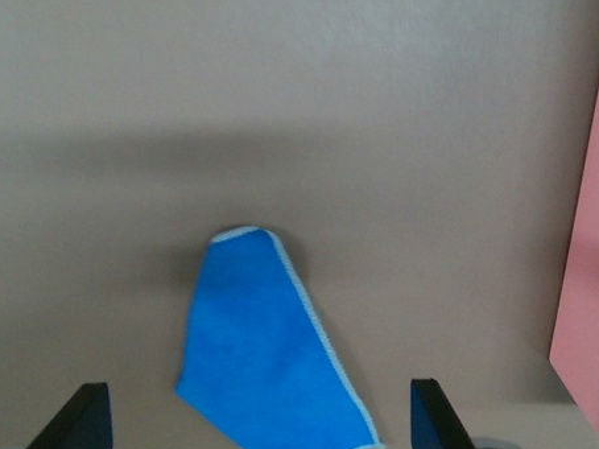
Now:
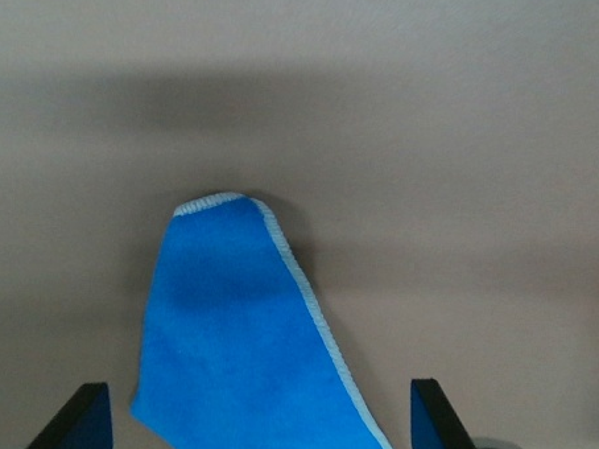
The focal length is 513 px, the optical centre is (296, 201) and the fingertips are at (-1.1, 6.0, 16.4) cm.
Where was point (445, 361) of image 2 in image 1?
[403, 344]
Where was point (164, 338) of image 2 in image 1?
[202, 332]
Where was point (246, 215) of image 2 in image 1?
[261, 242]
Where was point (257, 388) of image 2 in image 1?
[269, 367]
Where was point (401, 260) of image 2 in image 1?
[371, 272]
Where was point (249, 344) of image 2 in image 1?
[263, 334]
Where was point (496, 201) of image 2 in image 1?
[432, 227]
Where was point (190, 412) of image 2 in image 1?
[219, 388]
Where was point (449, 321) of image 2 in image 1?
[404, 314]
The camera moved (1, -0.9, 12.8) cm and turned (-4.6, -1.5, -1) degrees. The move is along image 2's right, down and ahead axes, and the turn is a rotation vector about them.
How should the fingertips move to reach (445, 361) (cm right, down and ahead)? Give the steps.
Match in image 1: (403, 344)
Lens distortion: small
Corrected for the turn = (403, 344) rotated by (4.6, 1.5, 1) degrees = (413, 303)
Shift in y = 303 - 361 = -58 px
Pixels from centre = 303 - 201 = 102 px
Depth = (focal length × move down - pixels from centre × move ahead) / shift = (513 × (-0.9) - 102 × 12.8) / (-58) = (-461.7 - 1305.6) / (-58) = -1767.3 / (-58) = 30.5 cm
Right of the camera = (x - centre x) × depth / focal length = (445 - 296) × 30.5 / 513 = 8.9 cm
Down from the camera = (y - centre y) × depth / focal length = (361 - 201) × 30.5 / 513 = 9.5 cm
Offset = (right, down, depth) - fingertips = (8.9, 9.5, 30.5) - (-1.1, 6.0, 16.4) = (10.0, 3.5, 14.1) cm
Between the fingers? no
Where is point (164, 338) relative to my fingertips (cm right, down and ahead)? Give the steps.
Match in image 1: (202, 332)
Lens distortion: small
Corrected for the turn = (202, 332) rotated by (4.6, 1.5, 1) degrees = (215, 287)
Shift in x = 215 - 164 = 51 px
Pixels from centre = 215 - 296 = -81 px
Depth = (focal length × move right - pixels from centre × move ahead) / shift = (513 × 1 - (-81) × 12.8) / 51 = (513 - (-1036.8)) / 51 = 1549.8 / 51 = 30.4 cm
Right of the camera = (x - centre x) × depth / focal length = (164 - 296) × 30.4 / 513 = -7.8 cm
Down from the camera = (y - centre y) × depth / focal length = (338 - 201) × 30.4 / 513 = 8.1 cm
Offset = (right, down, depth) - fingertips = (-7.8, 8.1, 30.4) - (-1.1, 6.0, 16.4) = (-6.7, 2.1, 14.0) cm
Between the fingers? no
